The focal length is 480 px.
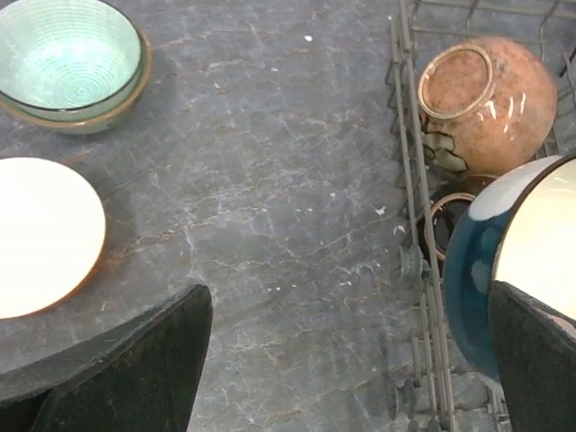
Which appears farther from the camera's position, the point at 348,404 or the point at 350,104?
the point at 350,104

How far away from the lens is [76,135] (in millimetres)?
449

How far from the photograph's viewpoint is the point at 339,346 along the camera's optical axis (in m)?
0.39

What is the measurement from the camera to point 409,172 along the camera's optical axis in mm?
413

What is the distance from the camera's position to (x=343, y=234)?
16.78 inches

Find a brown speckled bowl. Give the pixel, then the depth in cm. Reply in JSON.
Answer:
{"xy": [497, 106], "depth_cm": 35.4}

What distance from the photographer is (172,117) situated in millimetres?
461

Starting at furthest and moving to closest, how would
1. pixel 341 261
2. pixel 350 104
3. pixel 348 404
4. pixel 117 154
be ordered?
1. pixel 350 104
2. pixel 117 154
3. pixel 341 261
4. pixel 348 404

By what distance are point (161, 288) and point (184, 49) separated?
0.24 meters

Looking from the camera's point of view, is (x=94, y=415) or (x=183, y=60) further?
(x=183, y=60)

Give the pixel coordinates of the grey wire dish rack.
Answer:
(413, 193)

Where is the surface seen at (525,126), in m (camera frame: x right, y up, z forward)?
(0.187, 0.071, 0.358)

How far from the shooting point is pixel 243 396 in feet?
1.22

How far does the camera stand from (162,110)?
464mm

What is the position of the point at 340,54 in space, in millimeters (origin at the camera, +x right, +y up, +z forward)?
(56, 168, 502)

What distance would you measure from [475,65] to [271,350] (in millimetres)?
280

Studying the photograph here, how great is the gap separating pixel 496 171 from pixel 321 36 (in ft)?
0.79

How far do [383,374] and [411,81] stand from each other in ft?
0.81

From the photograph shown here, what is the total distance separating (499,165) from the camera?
1.231 ft

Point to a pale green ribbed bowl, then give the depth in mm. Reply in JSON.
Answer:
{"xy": [60, 51], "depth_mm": 426}
